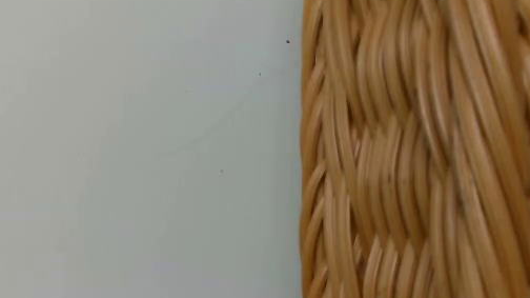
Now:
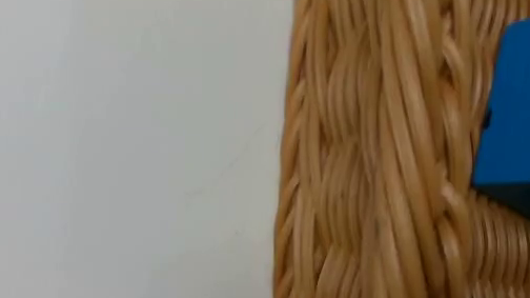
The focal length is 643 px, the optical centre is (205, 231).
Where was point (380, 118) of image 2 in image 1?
moved
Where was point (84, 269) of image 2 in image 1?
[28, 47]
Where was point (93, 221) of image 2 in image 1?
[35, 20]
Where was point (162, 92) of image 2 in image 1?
out of view
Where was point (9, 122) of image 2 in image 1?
out of view
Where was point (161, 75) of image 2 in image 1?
out of view
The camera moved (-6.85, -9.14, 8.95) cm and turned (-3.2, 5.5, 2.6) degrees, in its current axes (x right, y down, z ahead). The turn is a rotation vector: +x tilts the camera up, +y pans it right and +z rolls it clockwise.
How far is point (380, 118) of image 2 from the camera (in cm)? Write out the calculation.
Same point in image 1: it moved, so can't triangulate
Depth ≈ 12.3 cm
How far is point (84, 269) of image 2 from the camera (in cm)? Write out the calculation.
Same point in image 1: (28, 47)
Lens distortion: small
With the camera's turn undone = (28, 47) rotated by (3.2, -5.5, -2.6) degrees = (-54, 11)
Parallax in y = 11 - 269 = -258 px
Pixels from centre = 11 - 231 = -220 px
Depth = (focal length * move down - pixels from centre * move ahead) / parallax = (643 * (-9.14) - (-220) * 8.95) / (-258) = (-5877.02 - (-1969)) / (-258) = -3908.02 / (-258) = 15.1 cm
